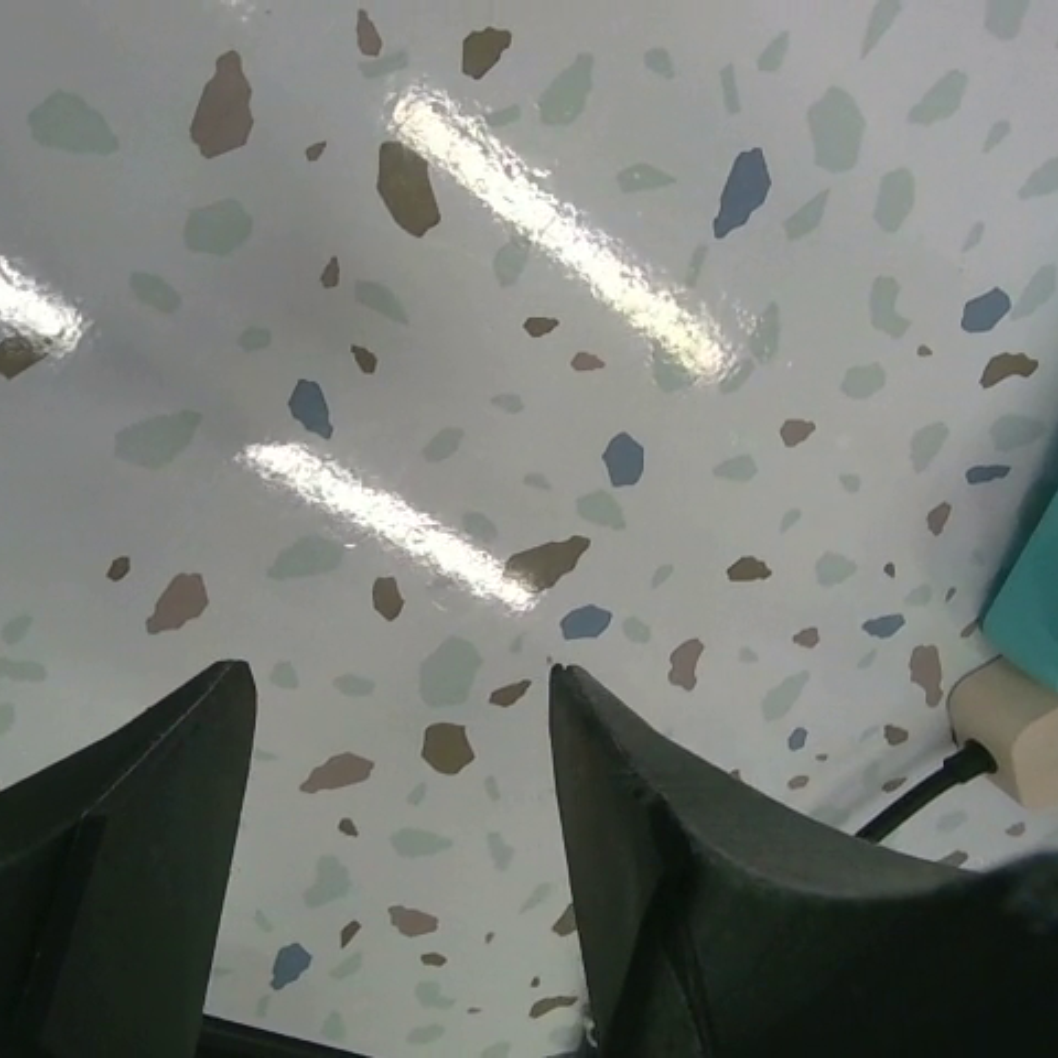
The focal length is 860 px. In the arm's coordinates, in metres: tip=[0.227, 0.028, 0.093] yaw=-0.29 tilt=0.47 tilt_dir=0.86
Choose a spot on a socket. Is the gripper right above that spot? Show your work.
Socket: pixel (1052, 743)
Spot straight below the gripper: (344, 502)
Offset right in the picture: about 0.233 m
Offset up in the picture: about -0.094 m
Picture right, in the arm's axes = (cos(yaw), sin(yaw)) = (cos(-0.29), sin(-0.29)) = (0.958, -0.286)
Picture up, in the arm's axes = (-sin(yaw), cos(yaw)) = (0.286, 0.958)
Move = offset right * picture right + offset up * picture up = 0.233 * (0.958, -0.286) + (-0.094) * (0.286, 0.958) = (0.196, -0.157) m
New position = tip + move = (0.227, 0.028) + (0.196, -0.157) = (0.423, -0.129) m
Distance to move = sqrt(0.196^2 + (-0.157)^2) = 0.251 m
Lined up (within 0.02 m)? 0.251 >= 0.02, so no
